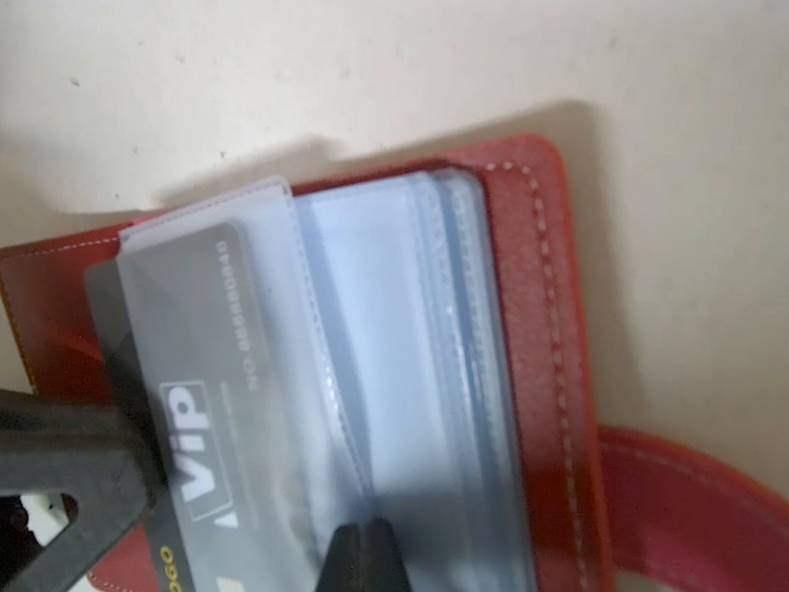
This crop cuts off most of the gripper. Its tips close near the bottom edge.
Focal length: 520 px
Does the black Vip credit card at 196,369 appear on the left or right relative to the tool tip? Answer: left
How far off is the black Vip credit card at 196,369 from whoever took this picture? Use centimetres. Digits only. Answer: 10.9
